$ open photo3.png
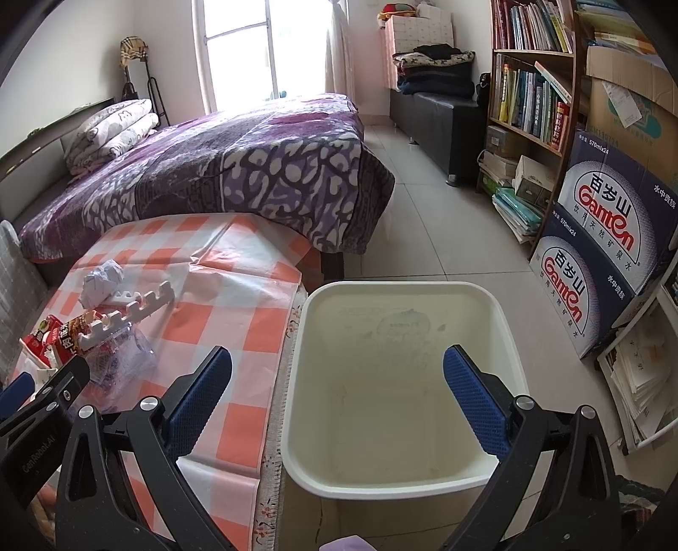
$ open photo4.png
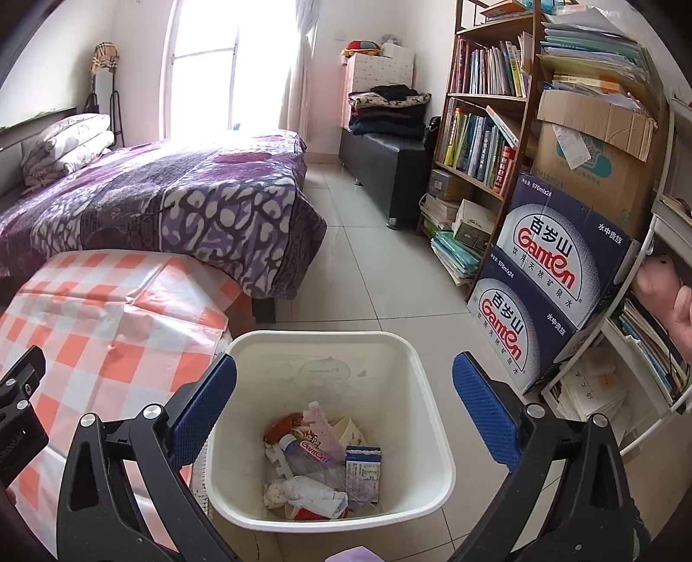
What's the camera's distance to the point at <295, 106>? 1920 mm from the camera.
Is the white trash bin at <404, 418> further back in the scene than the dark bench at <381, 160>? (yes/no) No
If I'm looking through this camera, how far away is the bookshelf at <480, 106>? It's about 749 mm away.
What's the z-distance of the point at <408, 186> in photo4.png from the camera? The depth is 1087 mm.
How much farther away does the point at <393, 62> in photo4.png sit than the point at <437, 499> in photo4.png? It's 1282 mm deeper.
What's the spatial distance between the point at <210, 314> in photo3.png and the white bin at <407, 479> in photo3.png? Just about 390 mm.
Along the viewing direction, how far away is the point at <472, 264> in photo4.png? It's 781 mm away.
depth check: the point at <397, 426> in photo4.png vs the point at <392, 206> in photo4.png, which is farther It would be the point at <392, 206> in photo4.png.
